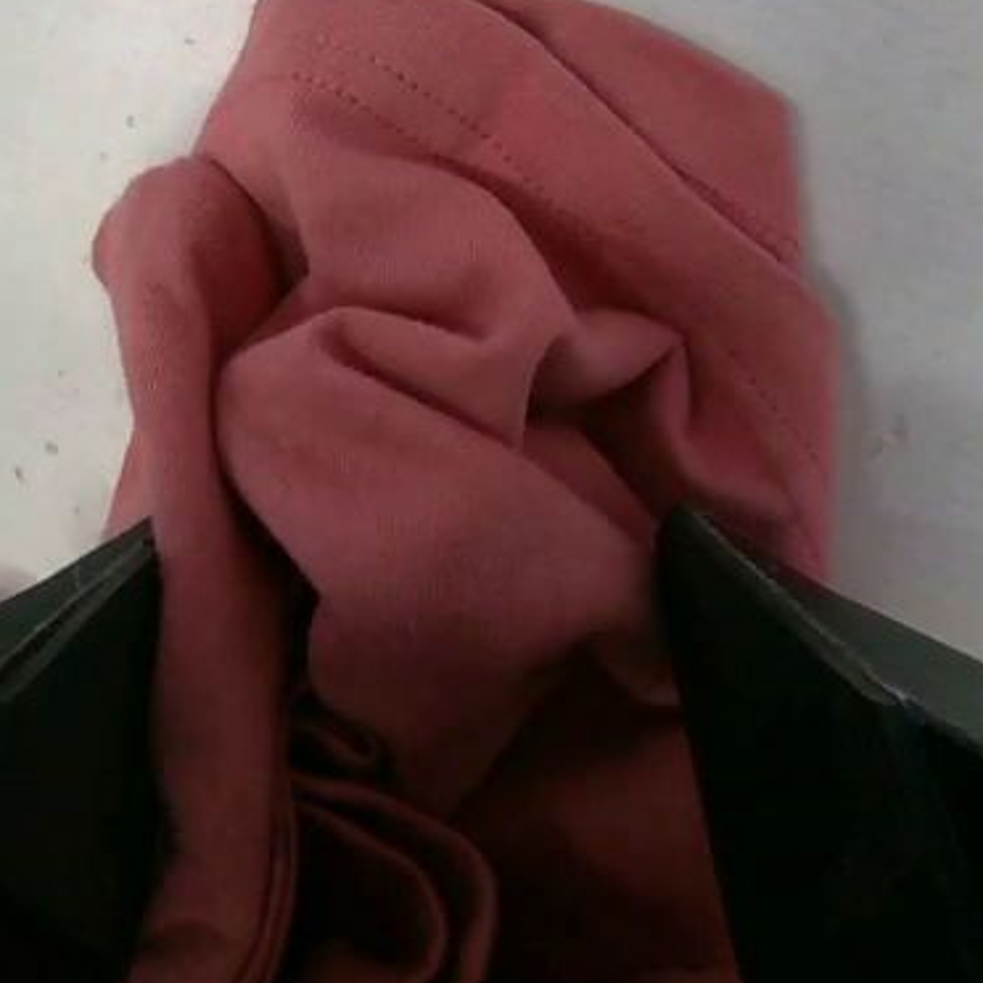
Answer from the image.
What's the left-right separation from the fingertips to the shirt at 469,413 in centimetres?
0.5cm right.
